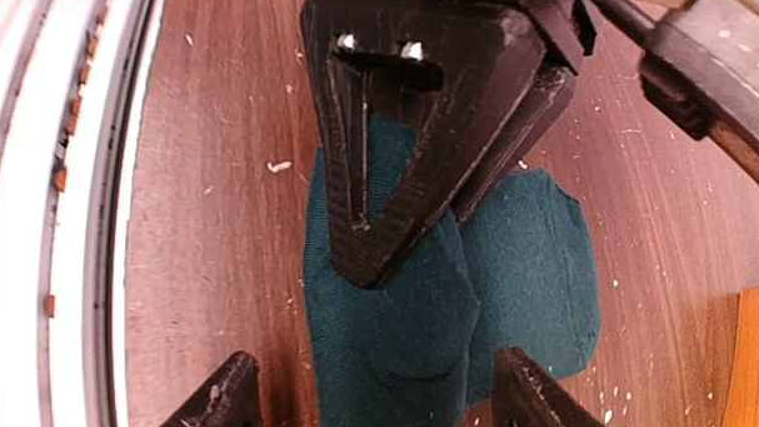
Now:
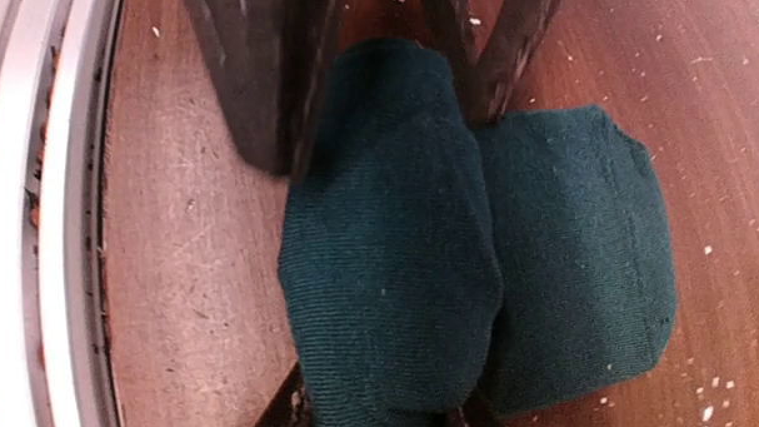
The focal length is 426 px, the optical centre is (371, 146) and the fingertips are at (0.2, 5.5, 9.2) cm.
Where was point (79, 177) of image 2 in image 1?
[105, 152]
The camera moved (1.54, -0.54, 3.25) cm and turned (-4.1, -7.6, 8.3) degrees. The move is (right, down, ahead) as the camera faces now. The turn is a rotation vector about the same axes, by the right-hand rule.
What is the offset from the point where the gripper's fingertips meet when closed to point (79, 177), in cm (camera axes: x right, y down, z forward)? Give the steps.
Match in image 1: (105, 152)
Lens distortion: too large to triangulate
Depth by eye ≈ 10.9 cm
Right of the camera ≈ -8.9 cm
Down from the camera ≈ 1.0 cm
From the fingertips = (right, down, depth) − fingertips = (-8.9, 1.0, 10.9) − (0.2, 5.5, 9.2) = (-9.1, -4.5, 1.7) cm
Between the fingers? no
